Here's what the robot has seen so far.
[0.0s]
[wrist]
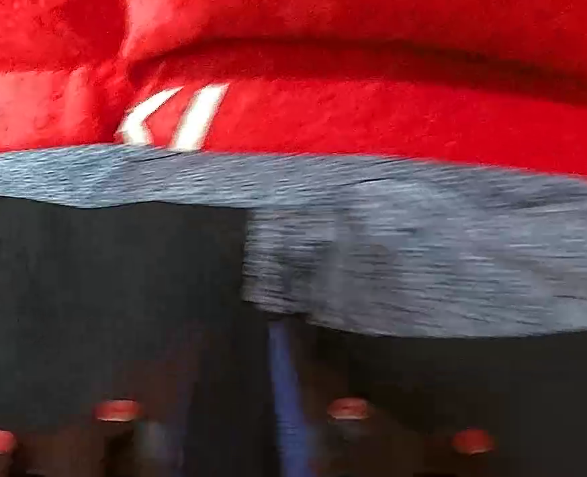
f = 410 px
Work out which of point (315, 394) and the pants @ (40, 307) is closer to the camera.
Point (315, 394) is closer to the camera.
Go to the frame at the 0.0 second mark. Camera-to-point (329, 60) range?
I'd say 21.7 centimetres.
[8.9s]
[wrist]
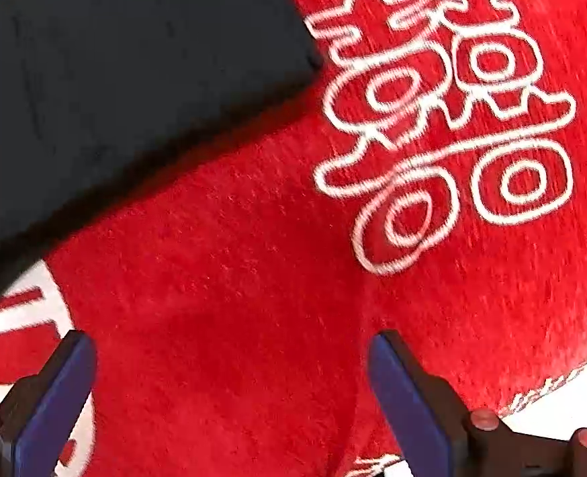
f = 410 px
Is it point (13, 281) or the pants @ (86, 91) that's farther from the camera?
Point (13, 281) is deeper.
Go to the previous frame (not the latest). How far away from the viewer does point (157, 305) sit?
16.9 centimetres from the camera.
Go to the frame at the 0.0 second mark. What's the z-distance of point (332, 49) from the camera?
Somewhere near 21.5 centimetres.
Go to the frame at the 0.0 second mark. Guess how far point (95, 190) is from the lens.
I'd estimate 19.0 centimetres.
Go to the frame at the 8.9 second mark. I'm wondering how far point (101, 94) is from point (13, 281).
About 15.1 centimetres, straight-line.
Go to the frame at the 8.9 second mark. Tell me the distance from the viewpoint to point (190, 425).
The camera is 22.9 centimetres from point (190, 425).
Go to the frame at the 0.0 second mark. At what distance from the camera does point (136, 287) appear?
Roughly 17.4 centimetres from the viewpoint.
